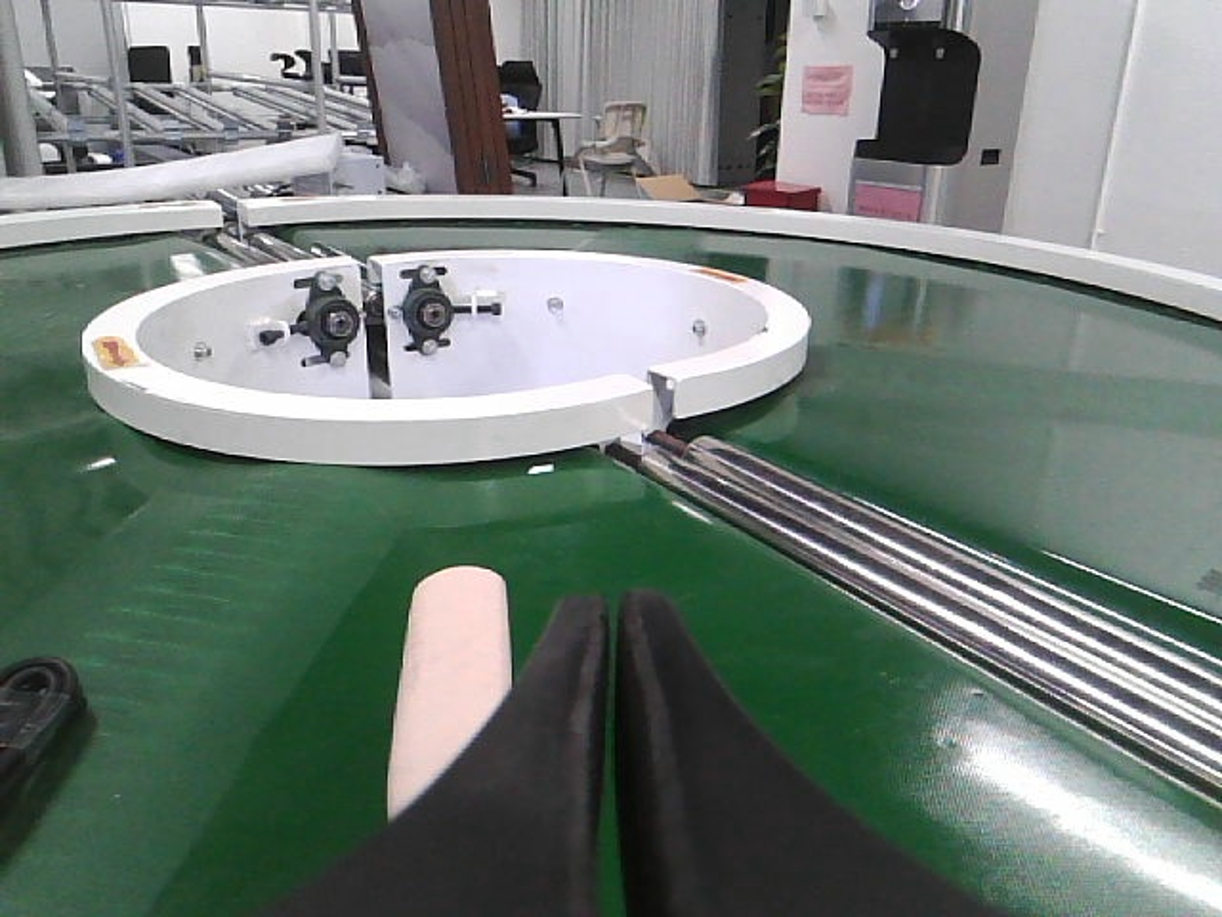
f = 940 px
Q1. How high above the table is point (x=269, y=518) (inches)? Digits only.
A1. 0.0

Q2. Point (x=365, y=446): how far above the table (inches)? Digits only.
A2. 0.8

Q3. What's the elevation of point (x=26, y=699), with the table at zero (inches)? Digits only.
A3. 0.8

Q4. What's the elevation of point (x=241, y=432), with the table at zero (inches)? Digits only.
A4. 0.9

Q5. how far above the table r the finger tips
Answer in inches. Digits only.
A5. 7.2

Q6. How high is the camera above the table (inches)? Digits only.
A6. 10.0

